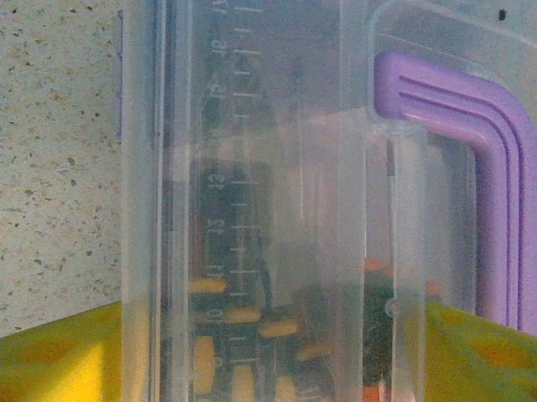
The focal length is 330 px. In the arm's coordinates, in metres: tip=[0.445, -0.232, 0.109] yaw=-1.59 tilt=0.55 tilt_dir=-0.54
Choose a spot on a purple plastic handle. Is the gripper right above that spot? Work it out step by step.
Purple plastic handle: at (463, 106)
Going straight down, the gripper lands at: (223, 257)
Gap right in the picture ≈ 0.062 m
Gap up in the picture ≈ 0.064 m
Picture right, in the arm's axes = (cos(yaw), sin(yaw)) = (cos(-1.59), sin(-1.59)) = (-0.019, -1.000)
Picture up, in the arm's axes = (-sin(yaw), cos(yaw)) = (1.000, -0.019)
Move = gap right * picture right + gap up * picture up = 0.062 * (-0.019, -1.000) + 0.064 * (1.000, -0.019) = (0.063, -0.063) m
Target = tip + move = (0.445, -0.232) + (0.063, -0.063) = (0.508, -0.295) m
Distance to move = sqrt(0.063^2 + (-0.063)^2) = 0.089 m
Lined up (within 0.02 m)? 0.089 >= 0.02, so no
